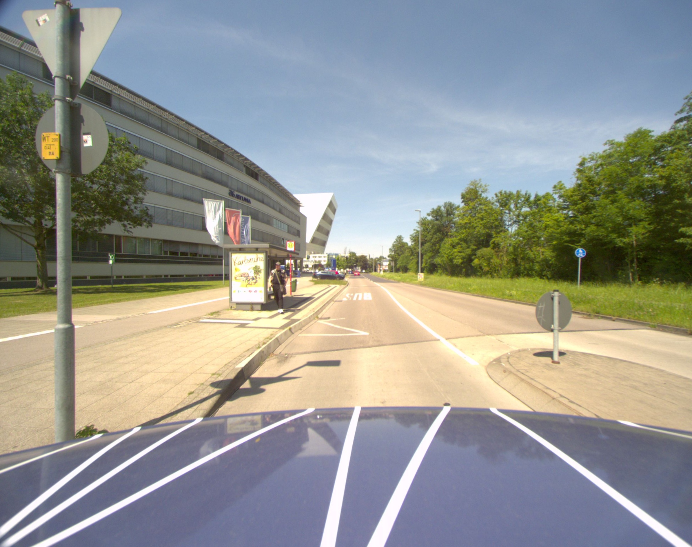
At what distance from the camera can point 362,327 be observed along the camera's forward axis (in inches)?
330

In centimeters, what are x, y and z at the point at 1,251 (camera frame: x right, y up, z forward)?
(-2491, 159, 2043)

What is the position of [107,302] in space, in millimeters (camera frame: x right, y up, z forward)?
(-10399, -1277, 12068)

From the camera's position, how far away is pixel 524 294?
14.0 m

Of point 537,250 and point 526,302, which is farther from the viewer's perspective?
point 537,250

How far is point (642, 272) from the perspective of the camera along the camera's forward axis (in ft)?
55.6

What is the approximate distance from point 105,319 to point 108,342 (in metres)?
3.57

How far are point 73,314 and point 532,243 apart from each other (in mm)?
40333

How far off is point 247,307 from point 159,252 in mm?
26355

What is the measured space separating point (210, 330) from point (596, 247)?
978 inches

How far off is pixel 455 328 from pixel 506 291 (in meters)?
10.1

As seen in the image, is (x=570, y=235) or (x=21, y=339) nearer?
(x=21, y=339)

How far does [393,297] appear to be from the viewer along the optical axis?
16.8 m

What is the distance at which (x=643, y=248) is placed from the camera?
16.3 meters

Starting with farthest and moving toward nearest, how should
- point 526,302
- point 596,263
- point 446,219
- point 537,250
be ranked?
point 446,219 > point 537,250 > point 596,263 > point 526,302

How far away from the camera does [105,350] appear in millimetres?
5345

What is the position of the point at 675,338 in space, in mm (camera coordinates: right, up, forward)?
(9044, -1780, 6770)

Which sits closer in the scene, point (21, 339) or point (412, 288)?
point (21, 339)

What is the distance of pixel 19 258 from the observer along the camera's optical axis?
831 inches

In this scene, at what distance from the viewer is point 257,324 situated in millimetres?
8007

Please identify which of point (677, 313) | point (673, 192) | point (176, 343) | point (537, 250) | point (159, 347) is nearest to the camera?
point (159, 347)

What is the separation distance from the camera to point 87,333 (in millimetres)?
6802

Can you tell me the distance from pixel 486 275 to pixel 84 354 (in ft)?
134
